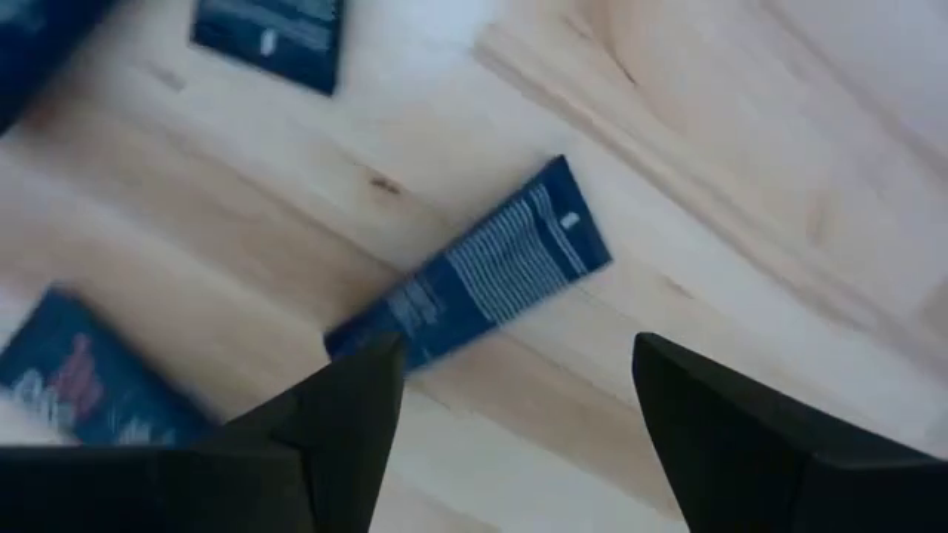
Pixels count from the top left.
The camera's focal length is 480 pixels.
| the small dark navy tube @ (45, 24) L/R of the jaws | Left. |
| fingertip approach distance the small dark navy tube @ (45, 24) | 0.050 meters. |
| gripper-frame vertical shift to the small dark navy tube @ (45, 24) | Up: 0.072 meters. |
